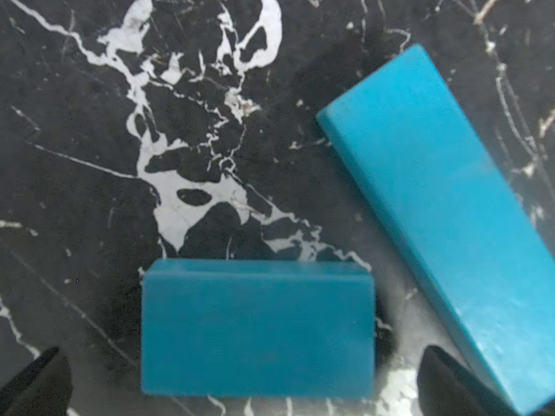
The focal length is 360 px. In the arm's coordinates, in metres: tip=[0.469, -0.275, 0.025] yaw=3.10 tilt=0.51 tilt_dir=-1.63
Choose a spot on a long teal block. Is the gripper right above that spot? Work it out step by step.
Long teal block: pixel (461, 223)
Where the gripper would land: (247, 366)
Offset right in the picture ~ 0.054 m
Offset up in the picture ~ 0.036 m
Picture right, in the arm's axes = (cos(yaw), sin(yaw)) = (cos(3.10), sin(3.10)) = (-0.999, 0.042)
Picture up, in the arm's axes = (-sin(yaw), cos(yaw)) = (-0.042, -0.999)
Move = offset right * picture right + offset up * picture up = 0.054 * (-0.999, 0.042) + 0.036 * (-0.042, -0.999) = (-0.055, -0.034) m
New position = tip + move = (0.469, -0.275) + (-0.055, -0.034) = (0.414, -0.309) m
Length of the move = sqrt((-0.055)**2 + (-0.034)**2) = 0.065 m
Lined up (within 0.02 m)? 0.065 >= 0.02, so no
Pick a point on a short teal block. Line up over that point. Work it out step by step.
Short teal block: pixel (258, 328)
Where the gripper would land: (247, 366)
Offset right in the picture ~ 0.004 m
Offset up in the picture ~ 0.011 m
Picture right, in the arm's axes = (cos(yaw), sin(yaw)) = (cos(3.10), sin(3.10)) = (-0.999, 0.042)
Picture up, in the arm's axes = (-sin(yaw), cos(yaw)) = (-0.042, -0.999)
Move = offset right * picture right + offset up * picture up = 0.004 * (-0.999, 0.042) + 0.011 * (-0.042, -0.999) = (-0.004, -0.011) m
New position = tip + move = (0.469, -0.275) + (-0.004, -0.011) = (0.465, -0.286) m
Length of the move = sqrt((-0.004)**2 + (-0.011)**2) = 0.012 m
Lined up before moving (within 0.02 m)? 0.012 < 0.02, so yes
